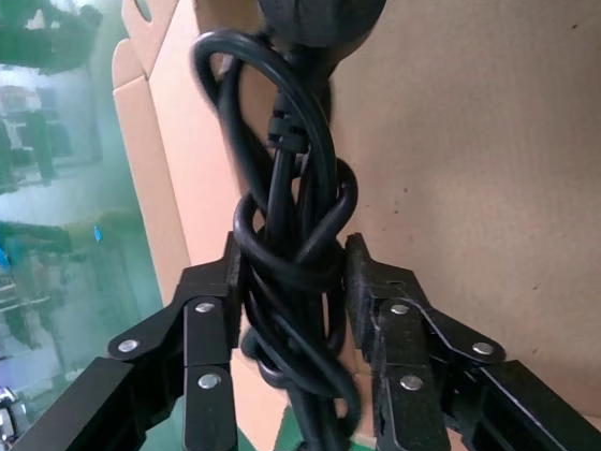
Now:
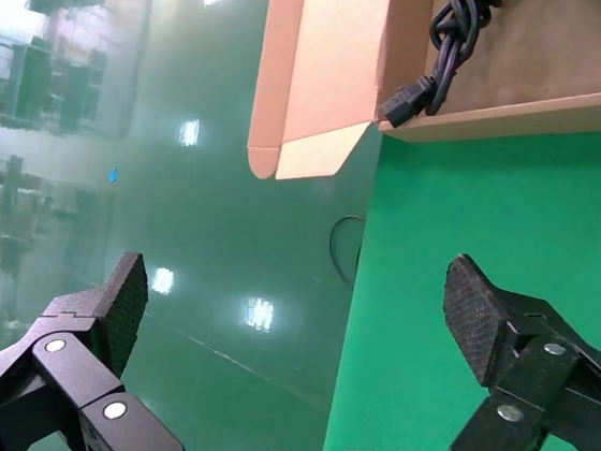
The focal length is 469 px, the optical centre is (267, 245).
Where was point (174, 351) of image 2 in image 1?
hidden
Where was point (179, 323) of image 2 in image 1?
hidden
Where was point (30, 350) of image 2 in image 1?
on the gripper
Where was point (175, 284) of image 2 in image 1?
hidden
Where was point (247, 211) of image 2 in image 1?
hidden
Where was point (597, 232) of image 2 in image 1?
out of view
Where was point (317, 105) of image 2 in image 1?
hidden
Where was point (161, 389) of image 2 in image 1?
hidden
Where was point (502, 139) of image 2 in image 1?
hidden
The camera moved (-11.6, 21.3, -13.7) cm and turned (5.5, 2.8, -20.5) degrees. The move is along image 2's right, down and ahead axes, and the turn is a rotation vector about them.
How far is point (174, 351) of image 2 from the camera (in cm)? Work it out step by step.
In image 1: hidden, so can't triangulate
Estimated depth ≈ 212.5 cm
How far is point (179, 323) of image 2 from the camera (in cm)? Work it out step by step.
In image 1: hidden, so can't triangulate
Estimated depth ≈ 211.1 cm
